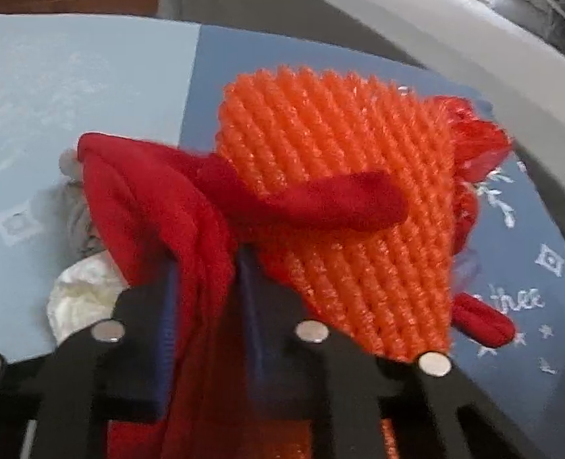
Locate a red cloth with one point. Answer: x=167, y=227
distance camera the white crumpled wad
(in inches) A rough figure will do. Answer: 5 in
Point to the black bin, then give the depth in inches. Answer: Not visible
